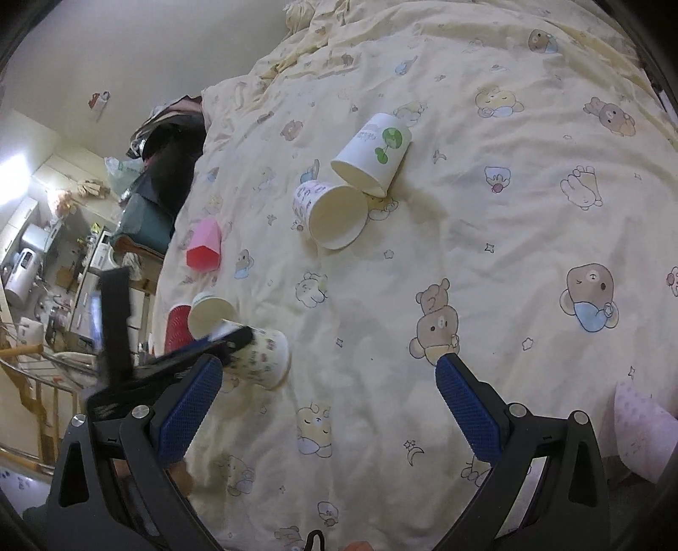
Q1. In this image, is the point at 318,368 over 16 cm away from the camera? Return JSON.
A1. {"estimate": true}

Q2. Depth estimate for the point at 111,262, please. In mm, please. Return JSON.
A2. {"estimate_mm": 2089}

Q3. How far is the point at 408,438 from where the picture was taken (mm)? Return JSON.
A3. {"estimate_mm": 165}

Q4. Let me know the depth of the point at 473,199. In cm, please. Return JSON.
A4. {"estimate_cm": 20.0}

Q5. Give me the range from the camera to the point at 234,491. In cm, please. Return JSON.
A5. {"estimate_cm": 22.9}

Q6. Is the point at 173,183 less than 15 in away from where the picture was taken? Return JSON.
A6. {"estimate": false}

